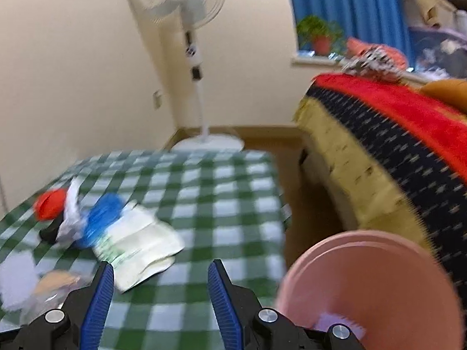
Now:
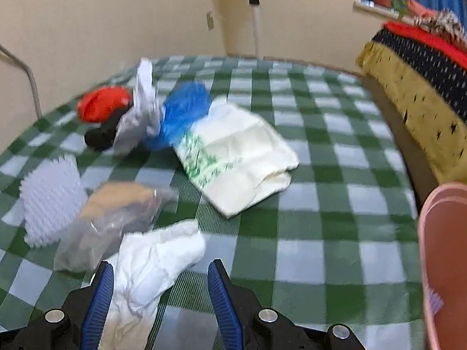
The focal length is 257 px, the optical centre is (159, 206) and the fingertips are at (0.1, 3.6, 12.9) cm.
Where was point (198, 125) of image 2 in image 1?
[111, 227]
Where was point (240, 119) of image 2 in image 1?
[141, 220]
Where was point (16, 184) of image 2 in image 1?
out of view
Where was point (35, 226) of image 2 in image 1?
[7, 298]
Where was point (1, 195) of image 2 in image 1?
out of view
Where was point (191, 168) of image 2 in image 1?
[105, 259]
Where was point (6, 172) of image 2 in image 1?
out of view
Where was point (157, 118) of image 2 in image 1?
[80, 227]
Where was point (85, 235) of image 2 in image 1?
[37, 305]
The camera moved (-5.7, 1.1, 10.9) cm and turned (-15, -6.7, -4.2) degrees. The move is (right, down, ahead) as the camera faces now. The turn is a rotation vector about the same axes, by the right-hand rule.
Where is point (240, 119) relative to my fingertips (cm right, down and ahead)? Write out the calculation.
Match in image 1: (141, 220)
Lens distortion: too large to triangulate
Depth by eye ≈ 21.6 cm
Right of the camera ≈ 7.4 cm
Down from the camera ≈ -7.9 cm
From the fingertips = (right, down, depth) - fingertips = (7.4, -7.9, 21.6) - (0.1, 3.6, 12.9) = (7.3, -11.5, 8.7) cm
Between the fingers? no
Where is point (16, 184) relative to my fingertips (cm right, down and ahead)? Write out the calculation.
Match in image 1: out of view, so can't triangulate
Depth by eye ≈ 25.2 cm
Right of the camera ≈ -15.9 cm
Down from the camera ≈ -2.5 cm
From the fingertips = (right, down, depth) - fingertips = (-15.9, -2.5, 25.2) - (0.1, 3.6, 12.9) = (-16.0, -6.1, 12.3) cm
Between the fingers? no
